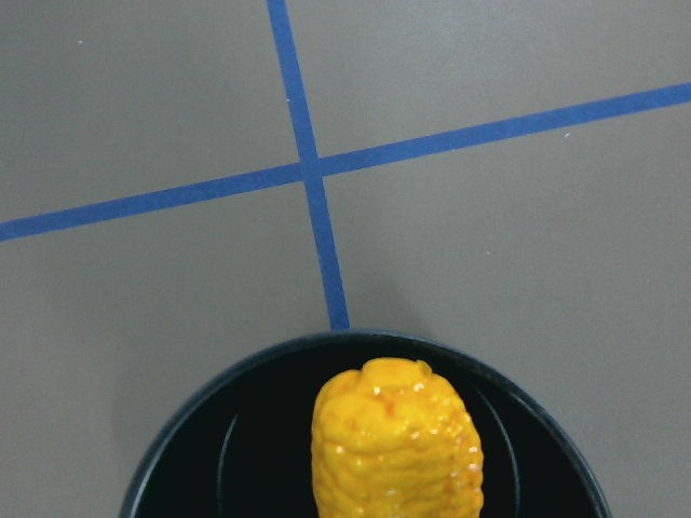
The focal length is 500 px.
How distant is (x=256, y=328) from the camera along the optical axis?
25.9cm

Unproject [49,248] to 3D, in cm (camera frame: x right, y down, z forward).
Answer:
(-16.0, -0.5, 26.8)

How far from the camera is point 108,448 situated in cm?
26.0

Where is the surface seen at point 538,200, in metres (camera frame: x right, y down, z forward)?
(0.099, -0.029, 0.255)

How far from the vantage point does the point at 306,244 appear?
0.261m

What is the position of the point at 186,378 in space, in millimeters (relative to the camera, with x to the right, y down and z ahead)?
(-83, 63, 260)

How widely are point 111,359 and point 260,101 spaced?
158mm

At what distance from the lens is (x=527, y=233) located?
25.5 cm

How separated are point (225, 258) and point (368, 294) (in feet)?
0.255

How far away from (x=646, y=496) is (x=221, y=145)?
28.0 cm

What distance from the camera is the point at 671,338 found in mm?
249

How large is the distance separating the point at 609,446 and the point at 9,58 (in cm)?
37.9

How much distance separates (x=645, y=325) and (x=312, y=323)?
0.168m

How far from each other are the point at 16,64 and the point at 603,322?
0.343 m

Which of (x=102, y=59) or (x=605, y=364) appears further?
(x=102, y=59)

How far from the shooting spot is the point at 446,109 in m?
0.260

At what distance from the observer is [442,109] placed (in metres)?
0.260

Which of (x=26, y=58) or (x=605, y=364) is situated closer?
(x=605, y=364)

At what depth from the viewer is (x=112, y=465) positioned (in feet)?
0.850

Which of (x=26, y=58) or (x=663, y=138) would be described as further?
(x=26, y=58)

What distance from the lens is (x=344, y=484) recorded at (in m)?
0.156
